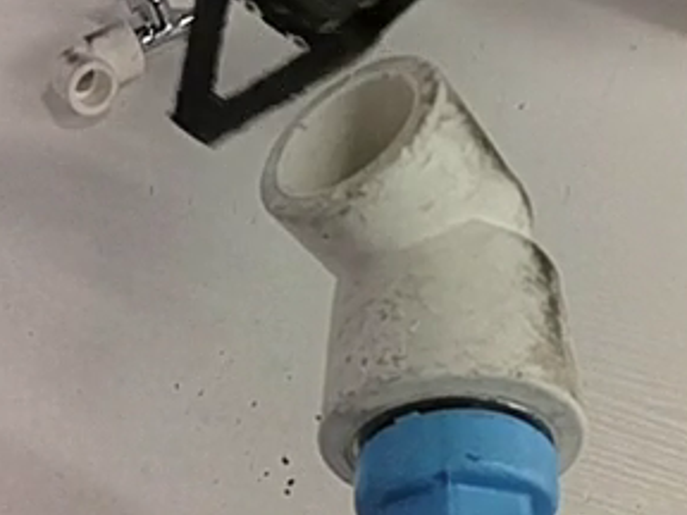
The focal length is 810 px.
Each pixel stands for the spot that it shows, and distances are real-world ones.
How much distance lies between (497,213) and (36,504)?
32.9cm

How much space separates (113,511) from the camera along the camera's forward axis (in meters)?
0.369

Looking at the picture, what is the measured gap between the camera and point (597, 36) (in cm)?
55.6

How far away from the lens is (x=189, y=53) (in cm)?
24.2

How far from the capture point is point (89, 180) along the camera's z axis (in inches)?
18.18

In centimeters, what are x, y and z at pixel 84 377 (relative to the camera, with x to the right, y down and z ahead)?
(-13.3, 6.3, 40.2)

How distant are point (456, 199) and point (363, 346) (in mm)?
25

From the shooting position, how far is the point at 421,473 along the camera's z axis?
0.096m

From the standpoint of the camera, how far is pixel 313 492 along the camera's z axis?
1.251ft

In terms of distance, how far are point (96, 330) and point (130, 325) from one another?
0.72 inches

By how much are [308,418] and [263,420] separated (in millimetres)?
22

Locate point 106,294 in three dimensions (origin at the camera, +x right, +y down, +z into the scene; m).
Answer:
(-0.128, 0.022, 0.427)

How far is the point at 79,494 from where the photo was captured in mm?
371

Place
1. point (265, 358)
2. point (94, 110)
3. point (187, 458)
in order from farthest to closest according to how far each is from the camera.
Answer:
1. point (94, 110)
2. point (265, 358)
3. point (187, 458)

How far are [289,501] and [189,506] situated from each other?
0.048m

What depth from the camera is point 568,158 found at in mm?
495

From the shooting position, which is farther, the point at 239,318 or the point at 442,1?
the point at 442,1

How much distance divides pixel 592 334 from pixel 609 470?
0.257ft

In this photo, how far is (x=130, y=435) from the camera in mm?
389

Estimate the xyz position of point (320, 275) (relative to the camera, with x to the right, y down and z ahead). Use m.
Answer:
(-0.012, 0.010, 0.443)

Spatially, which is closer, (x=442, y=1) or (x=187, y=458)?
(x=187, y=458)

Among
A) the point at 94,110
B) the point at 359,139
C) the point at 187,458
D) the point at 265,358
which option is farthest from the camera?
the point at 94,110

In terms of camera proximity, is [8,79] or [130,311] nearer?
[130,311]
